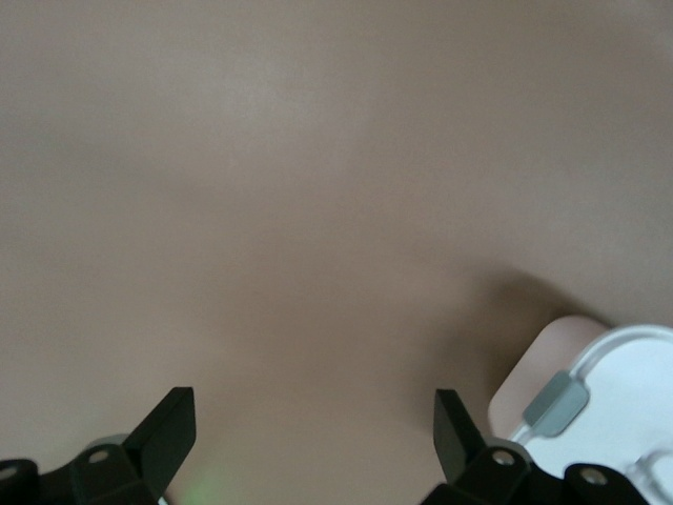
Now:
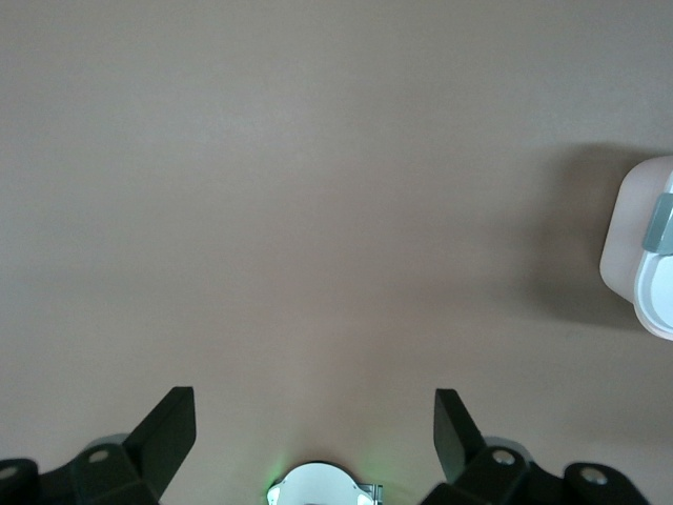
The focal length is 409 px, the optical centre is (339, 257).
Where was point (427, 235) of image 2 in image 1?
[334, 298]
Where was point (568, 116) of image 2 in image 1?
[519, 238]
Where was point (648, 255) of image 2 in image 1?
[524, 426]
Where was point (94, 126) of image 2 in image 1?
[19, 36]
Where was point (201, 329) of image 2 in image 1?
[67, 299]
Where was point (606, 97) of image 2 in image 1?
[563, 235]
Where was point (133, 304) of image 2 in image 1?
[1, 244]
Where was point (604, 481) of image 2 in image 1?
on the gripper
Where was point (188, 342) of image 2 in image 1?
[49, 306]
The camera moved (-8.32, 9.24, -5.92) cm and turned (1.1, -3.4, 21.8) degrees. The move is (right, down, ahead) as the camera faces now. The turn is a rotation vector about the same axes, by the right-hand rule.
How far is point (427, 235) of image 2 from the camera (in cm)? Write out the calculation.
Same point in image 1: (334, 298)
Lens distortion: small
With the camera's turn undone = (334, 298) rotated by (-1.1, 3.4, -21.8) degrees = (375, 300)
Disparity in y = 300 − 235 = 65 px
Pixels from centre = 300 − 257 = 43 px
Depth = (focal length × move down − pixels from centre × move ahead) ÷ disparity = (409 × 9.24 − 43 × (-5.92)) ÷ 65 = (3779.16 − (-254.56)) ÷ 65 = 4033.72 ÷ 65 = 62.1 cm
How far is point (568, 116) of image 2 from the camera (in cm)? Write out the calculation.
Same point in image 1: (519, 238)
Lens distortion: small
With the camera's turn undone = (519, 238) rotated by (-1.1, 3.4, -21.8) degrees = (529, 174)
Disparity in y = 174 − 116 = 58 px
Pixels from centre = 174 − 257 = -83 px
Depth = (focal length × move down − pixels from centre × move ahead) ÷ disparity = (409 × 9.24 − (-83) × (-5.92)) ÷ 58 = (3779.16 − 491.36) ÷ 58 = 3287.8 ÷ 58 = 56.7 cm
